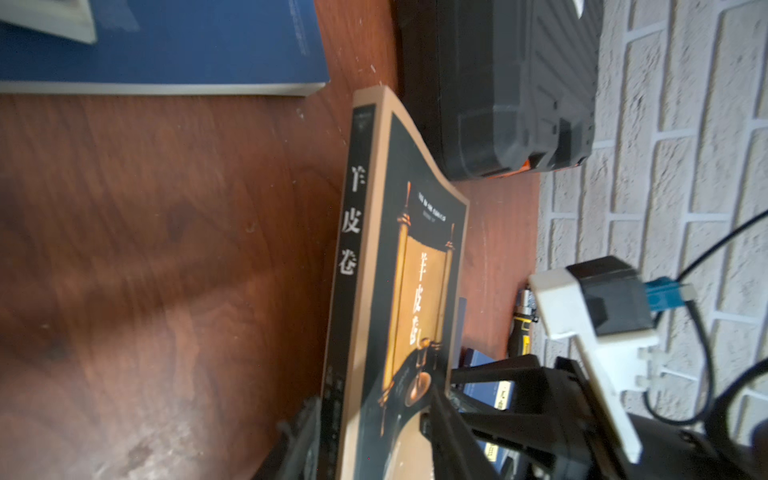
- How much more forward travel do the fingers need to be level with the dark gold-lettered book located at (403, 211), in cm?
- 4.4 centimeters
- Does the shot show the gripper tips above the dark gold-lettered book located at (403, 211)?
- no
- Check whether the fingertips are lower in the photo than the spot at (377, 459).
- no
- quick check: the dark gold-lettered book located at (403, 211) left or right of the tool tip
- right
